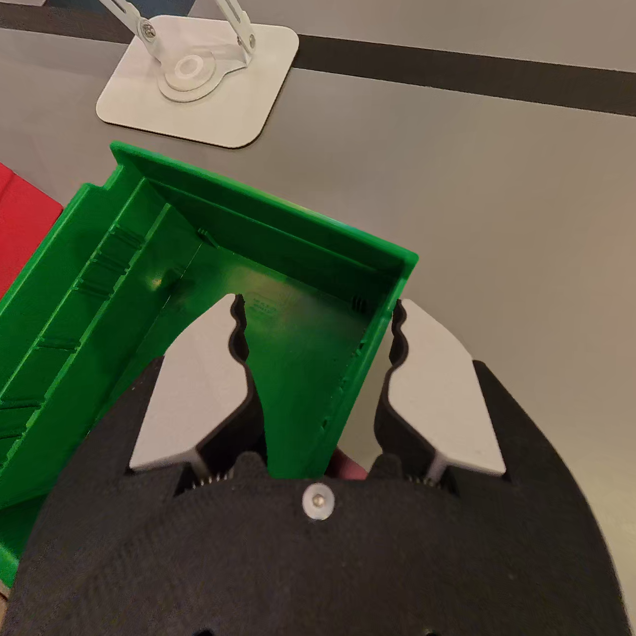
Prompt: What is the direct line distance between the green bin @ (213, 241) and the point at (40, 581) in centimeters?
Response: About 25.1 centimeters

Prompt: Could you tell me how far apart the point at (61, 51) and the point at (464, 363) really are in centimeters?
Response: About 62.1 centimeters

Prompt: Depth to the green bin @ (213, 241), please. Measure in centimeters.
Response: About 25.8 centimeters

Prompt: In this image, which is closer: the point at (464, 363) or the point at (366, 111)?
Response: The point at (464, 363)

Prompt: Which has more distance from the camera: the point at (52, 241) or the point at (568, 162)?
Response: The point at (568, 162)

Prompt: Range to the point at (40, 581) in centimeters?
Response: About 4.2 centimeters

